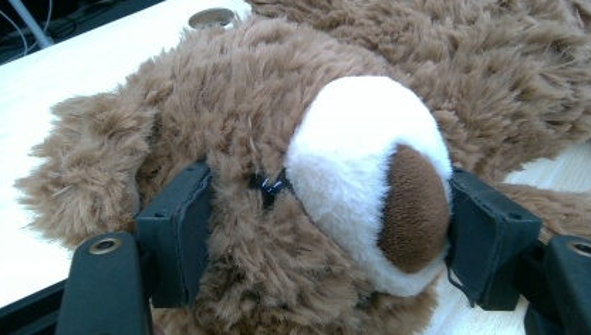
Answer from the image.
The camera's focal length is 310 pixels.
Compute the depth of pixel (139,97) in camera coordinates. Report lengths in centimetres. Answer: 9.6 centimetres
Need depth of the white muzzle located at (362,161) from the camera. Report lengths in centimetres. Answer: 8.5 centimetres
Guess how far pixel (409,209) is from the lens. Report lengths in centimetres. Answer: 8.2 centimetres
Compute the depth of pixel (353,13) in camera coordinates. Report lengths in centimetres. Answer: 14.2 centimetres
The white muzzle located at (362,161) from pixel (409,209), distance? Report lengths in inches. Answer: 0.7 inches
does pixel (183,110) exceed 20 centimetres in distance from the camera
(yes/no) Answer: no
